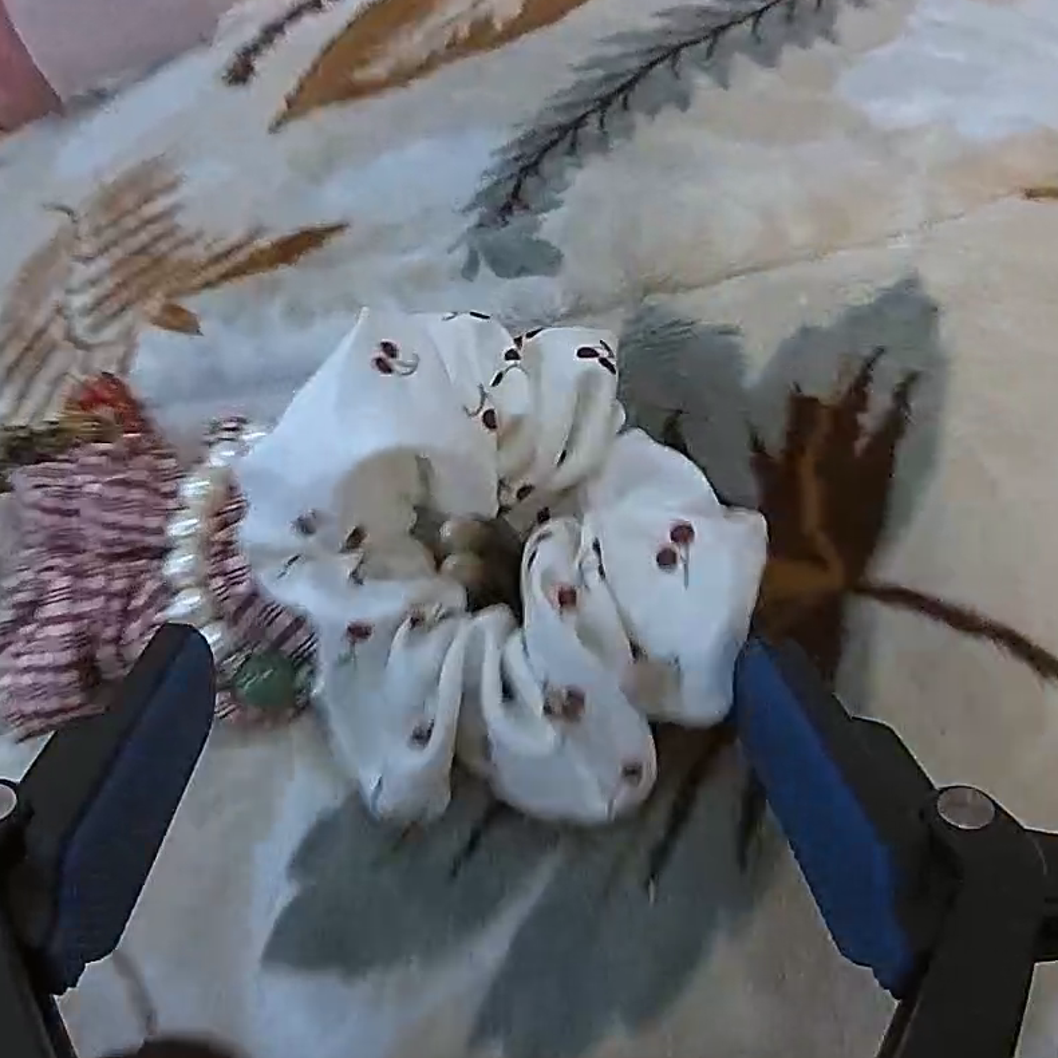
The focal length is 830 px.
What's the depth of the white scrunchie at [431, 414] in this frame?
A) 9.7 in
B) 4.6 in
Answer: B) 4.6 in
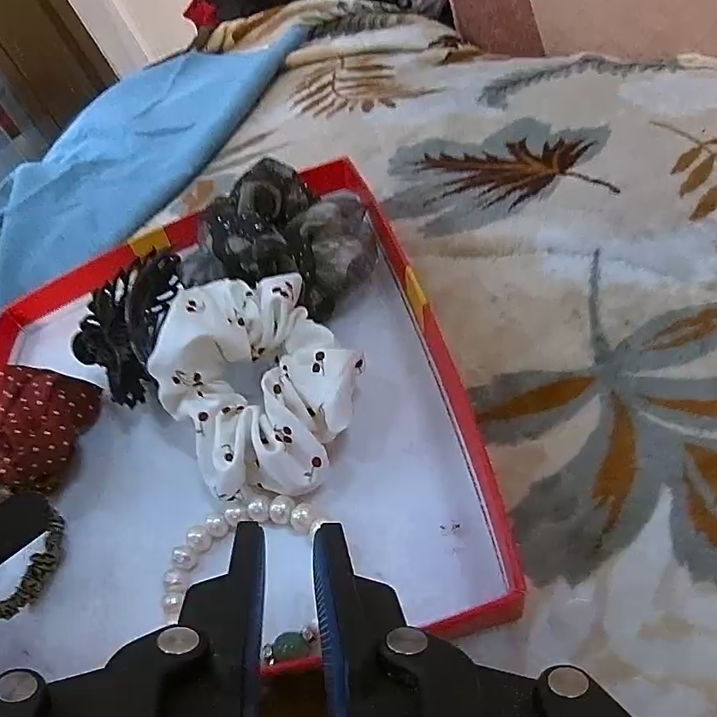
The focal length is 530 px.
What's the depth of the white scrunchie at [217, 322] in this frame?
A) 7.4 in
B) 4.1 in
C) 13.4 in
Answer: A) 7.4 in
